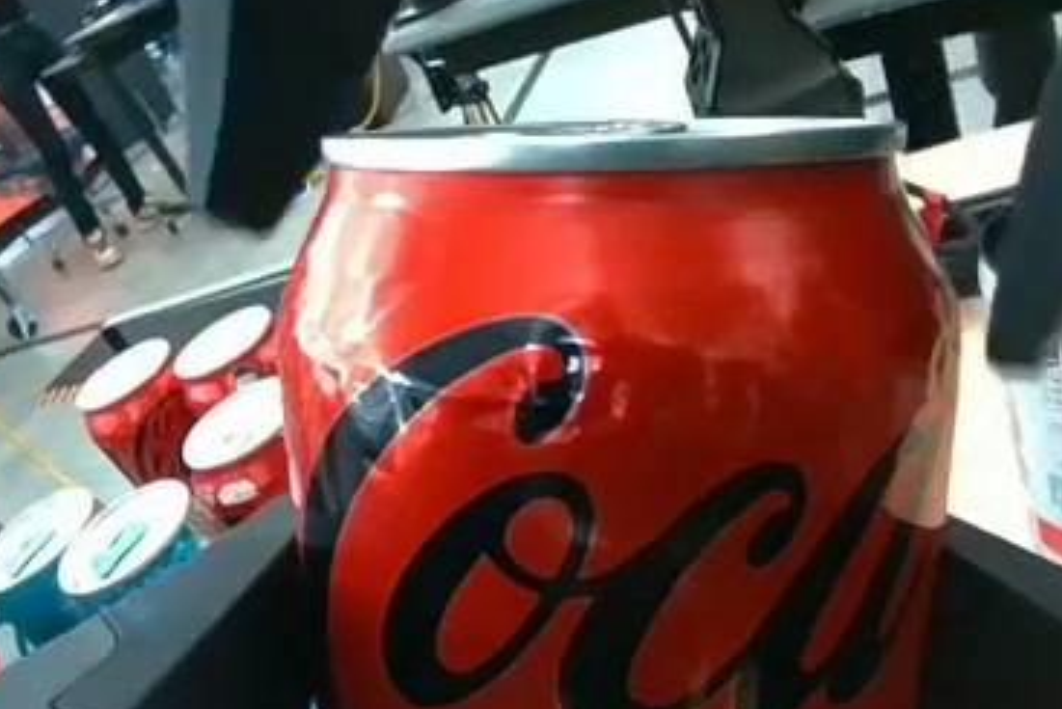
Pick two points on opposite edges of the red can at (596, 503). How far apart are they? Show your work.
Real size ~ 5.7 cm
Endpoints: (299, 503), (941, 503)
Apparent size = 941 - 299 = 642 px
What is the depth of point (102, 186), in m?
4.785
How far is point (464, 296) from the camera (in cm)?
7.2
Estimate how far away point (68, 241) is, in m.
4.981
